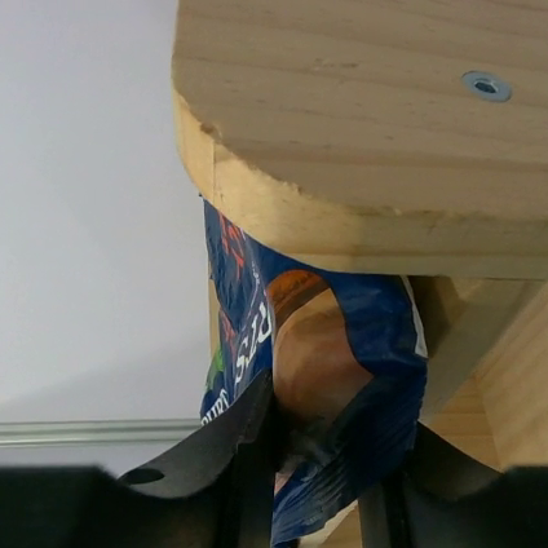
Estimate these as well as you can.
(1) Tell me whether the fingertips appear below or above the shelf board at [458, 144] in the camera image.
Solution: Below.
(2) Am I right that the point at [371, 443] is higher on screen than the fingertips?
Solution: No.
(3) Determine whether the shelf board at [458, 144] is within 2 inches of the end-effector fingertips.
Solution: No.
